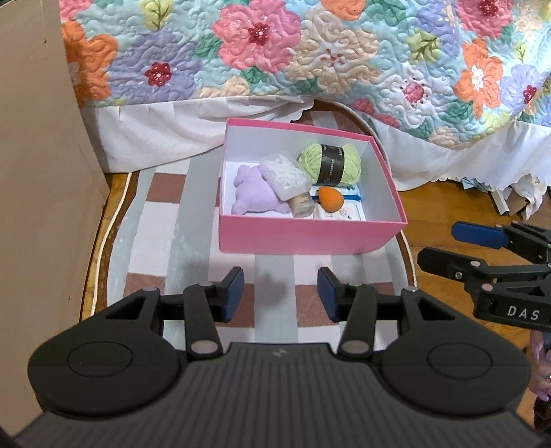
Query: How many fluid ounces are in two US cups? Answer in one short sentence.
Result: Two US cups hold 16 US fluid ounces.
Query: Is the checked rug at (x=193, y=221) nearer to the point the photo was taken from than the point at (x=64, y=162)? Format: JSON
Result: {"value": false}
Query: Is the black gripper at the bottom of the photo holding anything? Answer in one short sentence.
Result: No, its two fingers are apart with nothing held between them.
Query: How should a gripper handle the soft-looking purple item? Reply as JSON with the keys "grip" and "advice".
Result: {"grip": "gentle", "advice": "Close slowly around its body and lift it straight up, clear of the sides and the items next to it."}
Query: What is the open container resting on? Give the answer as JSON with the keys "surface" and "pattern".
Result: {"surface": "rug", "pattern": "checks in grey, white and brown"}
